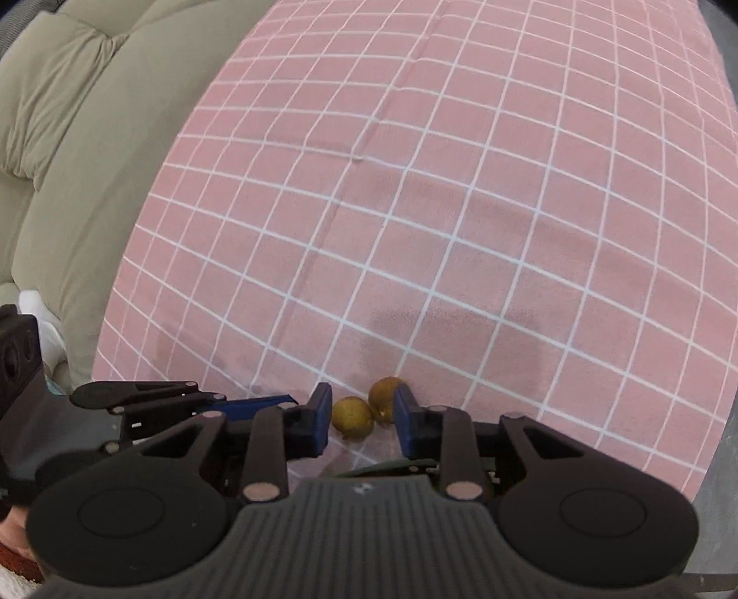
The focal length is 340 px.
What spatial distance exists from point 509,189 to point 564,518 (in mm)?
211

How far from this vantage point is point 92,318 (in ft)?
1.14

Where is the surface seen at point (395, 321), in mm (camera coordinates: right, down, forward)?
(19, 7, 219)

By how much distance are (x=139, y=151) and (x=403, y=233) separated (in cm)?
38.7

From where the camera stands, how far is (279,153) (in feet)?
0.88

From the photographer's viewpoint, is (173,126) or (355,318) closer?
(355,318)

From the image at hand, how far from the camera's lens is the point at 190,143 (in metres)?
0.31

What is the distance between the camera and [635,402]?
0.537 feet

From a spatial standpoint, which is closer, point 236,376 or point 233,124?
point 236,376

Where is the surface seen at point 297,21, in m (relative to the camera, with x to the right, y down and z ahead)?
(-0.082, -0.347, 0.301)

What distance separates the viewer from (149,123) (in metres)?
0.36

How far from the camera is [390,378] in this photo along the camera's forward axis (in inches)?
7.90

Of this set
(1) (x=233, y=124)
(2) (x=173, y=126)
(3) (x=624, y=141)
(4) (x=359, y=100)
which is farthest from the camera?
(2) (x=173, y=126)

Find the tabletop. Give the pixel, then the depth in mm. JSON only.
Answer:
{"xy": [461, 194], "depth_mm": 216}

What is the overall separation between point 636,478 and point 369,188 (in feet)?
0.76

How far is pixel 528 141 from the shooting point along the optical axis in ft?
0.68

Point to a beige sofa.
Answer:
(79, 138)

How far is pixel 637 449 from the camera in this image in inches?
6.22

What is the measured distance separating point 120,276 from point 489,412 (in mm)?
387
